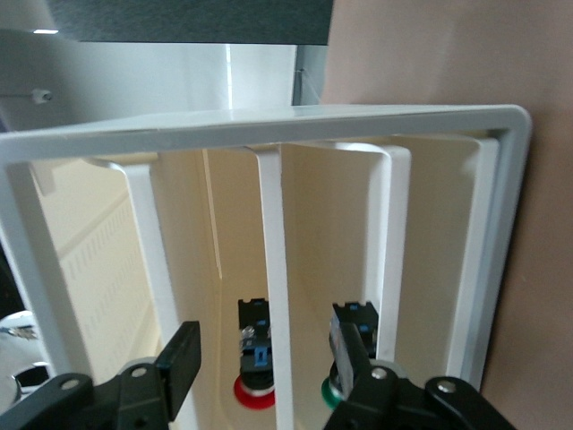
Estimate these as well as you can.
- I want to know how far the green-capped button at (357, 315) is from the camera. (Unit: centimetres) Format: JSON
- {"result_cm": 23.9}
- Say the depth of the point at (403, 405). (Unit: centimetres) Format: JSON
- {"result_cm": 10.4}
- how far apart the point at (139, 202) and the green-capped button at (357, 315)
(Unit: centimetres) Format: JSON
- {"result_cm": 15.8}
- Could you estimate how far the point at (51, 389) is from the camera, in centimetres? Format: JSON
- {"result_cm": 10.3}
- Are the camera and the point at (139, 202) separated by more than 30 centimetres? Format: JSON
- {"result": false}
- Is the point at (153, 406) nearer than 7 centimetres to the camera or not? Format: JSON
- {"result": false}
